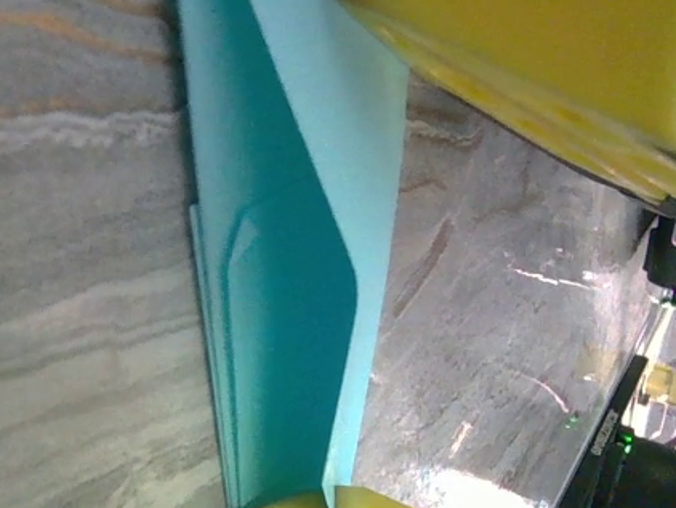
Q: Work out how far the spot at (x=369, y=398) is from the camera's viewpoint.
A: 11.2 cm.
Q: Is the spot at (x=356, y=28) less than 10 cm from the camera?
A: Yes.
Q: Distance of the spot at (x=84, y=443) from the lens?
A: 6.1 cm.
